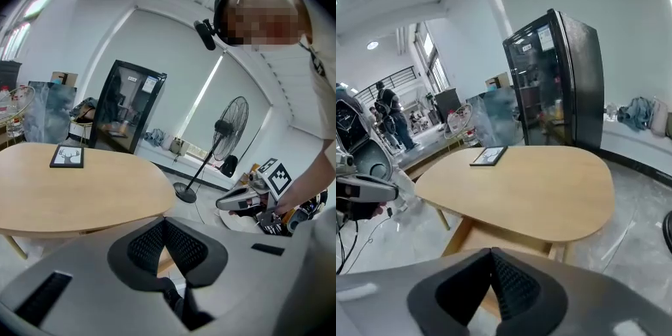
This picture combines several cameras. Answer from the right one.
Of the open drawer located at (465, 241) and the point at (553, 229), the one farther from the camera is the open drawer located at (465, 241).
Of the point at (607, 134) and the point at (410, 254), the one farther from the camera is the point at (607, 134).
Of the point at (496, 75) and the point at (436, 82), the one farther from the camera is the point at (436, 82).
